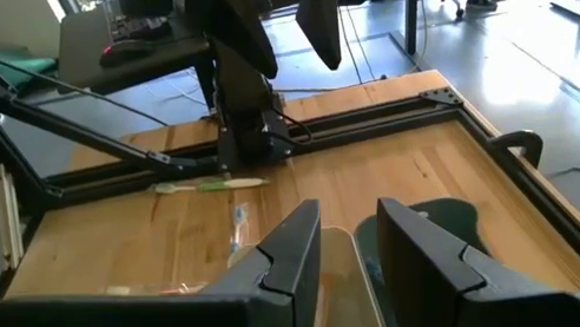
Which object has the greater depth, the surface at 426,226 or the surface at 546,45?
surface at 546,45

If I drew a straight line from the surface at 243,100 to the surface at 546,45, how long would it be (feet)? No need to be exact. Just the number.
9

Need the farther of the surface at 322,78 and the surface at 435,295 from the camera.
surface at 322,78

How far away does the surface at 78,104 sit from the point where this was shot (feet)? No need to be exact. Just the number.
9

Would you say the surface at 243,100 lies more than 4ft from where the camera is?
no

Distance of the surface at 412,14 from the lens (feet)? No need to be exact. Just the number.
8

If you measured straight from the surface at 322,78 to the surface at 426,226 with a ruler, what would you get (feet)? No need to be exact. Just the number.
8

